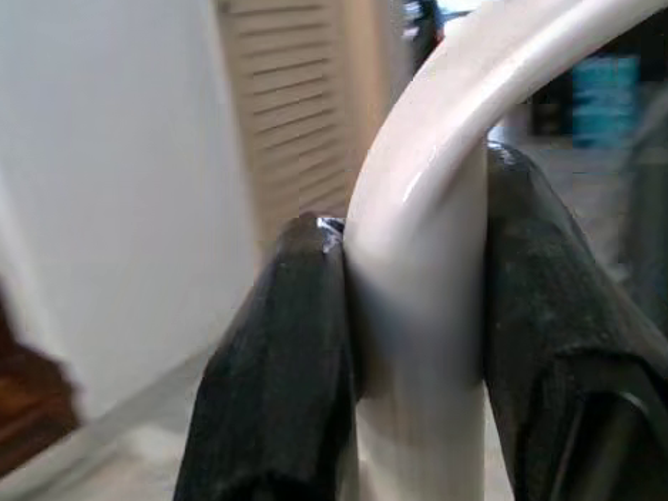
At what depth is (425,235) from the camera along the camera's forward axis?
0.068 meters

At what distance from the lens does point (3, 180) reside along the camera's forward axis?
0.932 metres

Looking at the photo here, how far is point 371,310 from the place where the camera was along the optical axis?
0.253 ft

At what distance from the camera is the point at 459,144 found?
65 mm

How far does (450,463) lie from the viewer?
0.304 ft

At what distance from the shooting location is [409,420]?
0.286 feet

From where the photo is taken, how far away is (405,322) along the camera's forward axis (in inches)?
2.98

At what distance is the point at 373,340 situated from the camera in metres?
0.080
